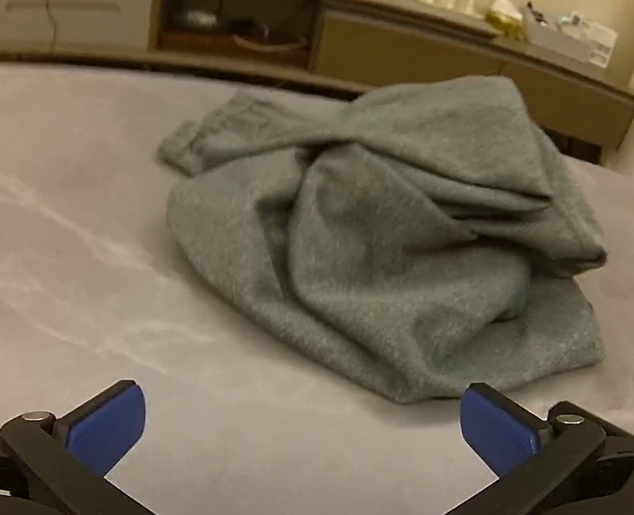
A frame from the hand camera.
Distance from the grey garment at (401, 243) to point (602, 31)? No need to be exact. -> 76in
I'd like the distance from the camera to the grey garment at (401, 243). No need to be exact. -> 13in
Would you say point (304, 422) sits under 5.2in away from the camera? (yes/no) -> no
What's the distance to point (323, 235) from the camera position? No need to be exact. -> 13in
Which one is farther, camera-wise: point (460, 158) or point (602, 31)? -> point (602, 31)
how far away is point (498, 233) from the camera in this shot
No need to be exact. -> 12in
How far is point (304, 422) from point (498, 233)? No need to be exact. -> 7in
